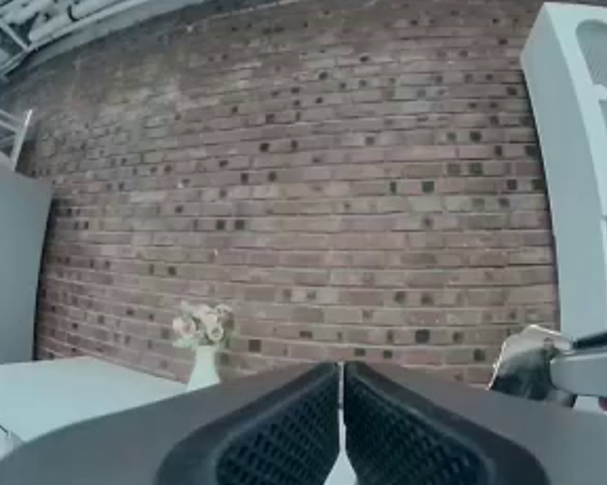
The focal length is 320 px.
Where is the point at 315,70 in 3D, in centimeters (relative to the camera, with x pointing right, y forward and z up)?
(3.6, 117.5, 69.3)

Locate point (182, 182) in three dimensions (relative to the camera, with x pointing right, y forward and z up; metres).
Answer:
(-0.501, 1.268, 0.240)

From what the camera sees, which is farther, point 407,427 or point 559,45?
point 559,45

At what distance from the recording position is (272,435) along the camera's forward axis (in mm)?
74

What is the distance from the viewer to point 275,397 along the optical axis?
0.082 m

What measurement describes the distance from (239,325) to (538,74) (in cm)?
131.0

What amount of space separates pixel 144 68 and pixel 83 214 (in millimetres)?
816

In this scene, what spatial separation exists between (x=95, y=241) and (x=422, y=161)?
1.442 metres

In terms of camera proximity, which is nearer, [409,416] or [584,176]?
[409,416]

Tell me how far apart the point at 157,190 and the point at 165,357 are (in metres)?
0.675

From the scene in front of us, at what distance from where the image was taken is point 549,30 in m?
0.643

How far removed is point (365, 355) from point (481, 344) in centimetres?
35.9

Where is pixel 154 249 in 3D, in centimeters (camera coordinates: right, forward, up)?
(-60.5, 126.0, -3.7)

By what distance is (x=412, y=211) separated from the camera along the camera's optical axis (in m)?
0.986

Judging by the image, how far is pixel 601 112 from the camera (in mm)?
564

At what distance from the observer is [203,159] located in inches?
49.44

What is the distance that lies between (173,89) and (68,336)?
1276mm

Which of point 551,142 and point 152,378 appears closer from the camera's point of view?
point 551,142

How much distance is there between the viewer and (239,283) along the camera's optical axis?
3.705 ft

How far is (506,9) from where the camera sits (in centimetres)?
96.5

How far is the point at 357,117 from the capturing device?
1.090 metres

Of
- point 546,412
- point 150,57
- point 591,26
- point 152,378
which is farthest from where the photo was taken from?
point 150,57

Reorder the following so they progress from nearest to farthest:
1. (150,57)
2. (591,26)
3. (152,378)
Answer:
(591,26) < (152,378) < (150,57)
